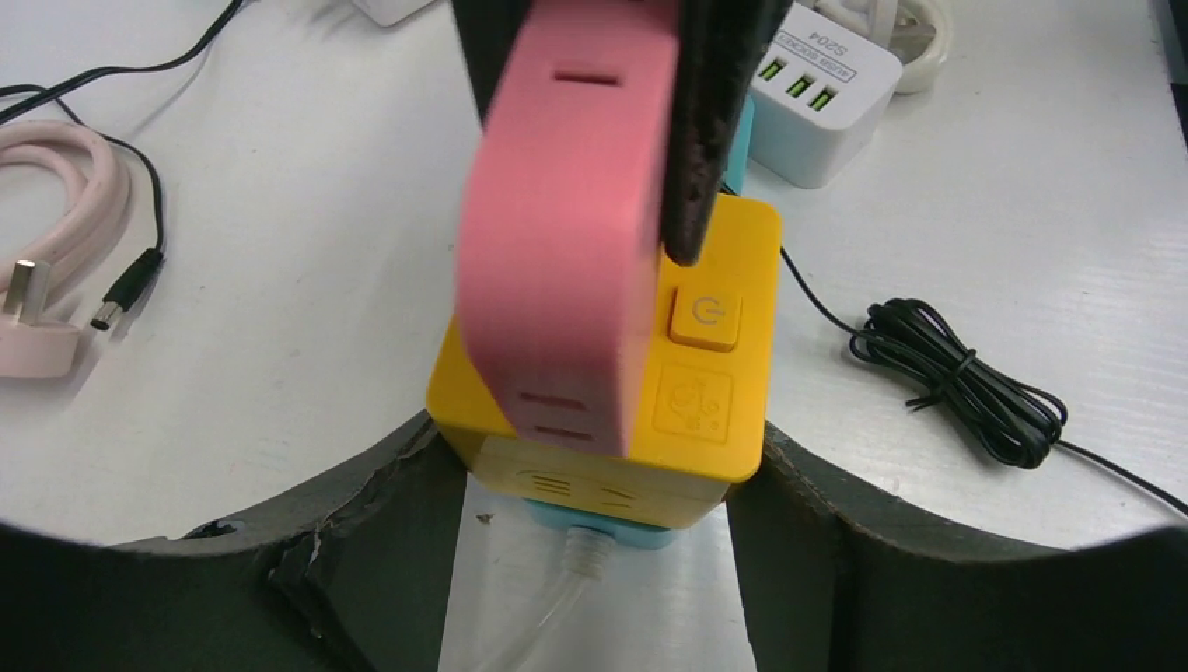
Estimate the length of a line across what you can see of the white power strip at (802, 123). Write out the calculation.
Physical span ≈ 5.4 cm
Opposite edges: (776, 172), (851, 34)
Apparent span = √((851 - 776)² + (172 - 34)²) = 157 px
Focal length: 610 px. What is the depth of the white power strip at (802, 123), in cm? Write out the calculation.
Depth = focal length × physical span / apparent span = 610 × 5.4 / 157 = 21.0 cm
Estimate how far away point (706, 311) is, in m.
0.095
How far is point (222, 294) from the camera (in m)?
0.213
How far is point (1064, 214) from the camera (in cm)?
22.5
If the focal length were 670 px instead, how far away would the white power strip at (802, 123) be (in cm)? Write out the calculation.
Depth = focal length × physical span / apparent span = 670 × 5.4 / 157 = 23.0 cm
